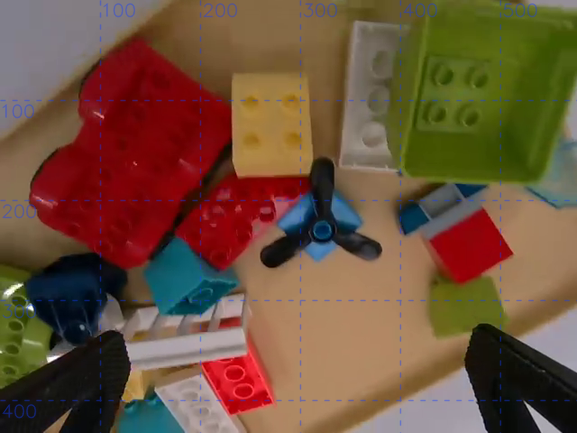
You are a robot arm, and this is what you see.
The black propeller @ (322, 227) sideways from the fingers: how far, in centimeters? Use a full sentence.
The arm's lateral step to align the jaws with the black propeller @ (322, 227) is 1.2 cm to the right.
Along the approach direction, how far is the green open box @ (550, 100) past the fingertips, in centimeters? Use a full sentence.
In the gripper's forward direction, the gap from the tips to the green open box @ (550, 100) measures 7.5 cm.
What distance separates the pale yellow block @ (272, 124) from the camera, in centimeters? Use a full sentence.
The range from the camera to the pale yellow block @ (272, 124) is 14.7 cm.
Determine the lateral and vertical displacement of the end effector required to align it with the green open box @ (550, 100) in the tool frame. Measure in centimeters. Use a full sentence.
Pointing the fingers straight at the green open box @ (550, 100) calls for a shift of 10.0 cm to the right and 5.4 cm up.
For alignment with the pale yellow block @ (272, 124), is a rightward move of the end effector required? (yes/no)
No
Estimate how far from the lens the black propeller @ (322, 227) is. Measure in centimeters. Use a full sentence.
Looking through the camera, the black propeller @ (322, 227) is about 17.1 cm away.
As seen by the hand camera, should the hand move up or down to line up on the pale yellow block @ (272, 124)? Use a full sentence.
In the wrist camera image, pointing straight at the pale yellow block @ (272, 124) requires the gripper to move up.
